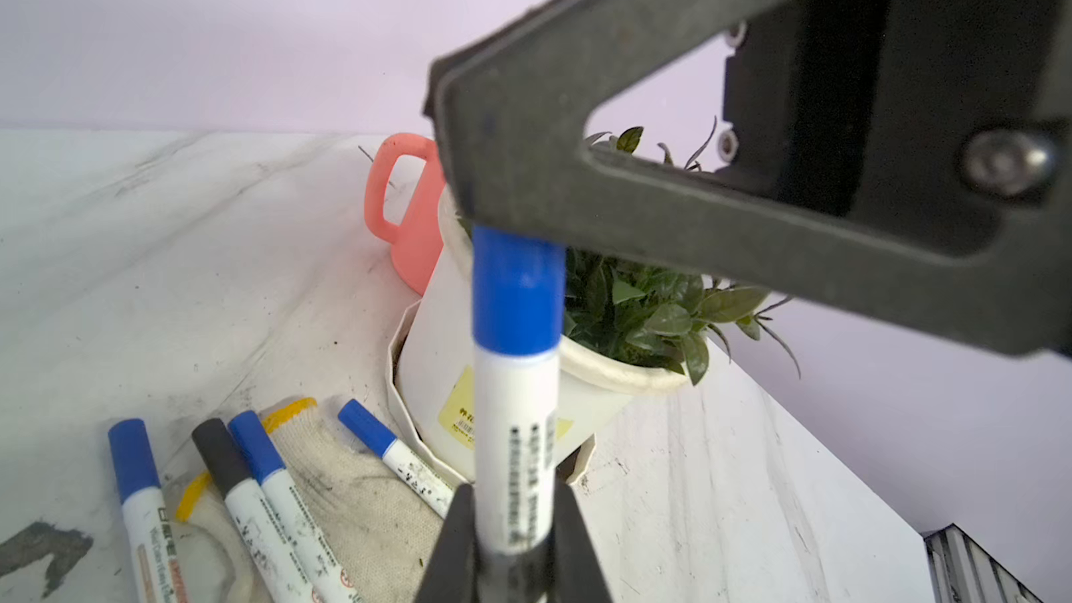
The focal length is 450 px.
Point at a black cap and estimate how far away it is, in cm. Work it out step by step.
Position in the image: (220, 449)
Edges: (201, 423), (237, 484)
Size in pixels = √((237 - 201)² + (484 - 423)²) = 71 px
Real size ≈ 3.3 cm
Distance from the camera = focal length · real size / size in pixels = 450 · 3.3 / 71 = 20.9 cm
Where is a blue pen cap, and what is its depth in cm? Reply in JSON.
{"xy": [516, 289], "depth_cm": 5.6}
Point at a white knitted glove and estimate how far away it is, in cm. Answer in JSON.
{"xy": [366, 518], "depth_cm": 23.3}
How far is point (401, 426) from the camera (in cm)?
27.9
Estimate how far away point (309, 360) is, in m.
0.287
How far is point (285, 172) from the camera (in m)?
0.406
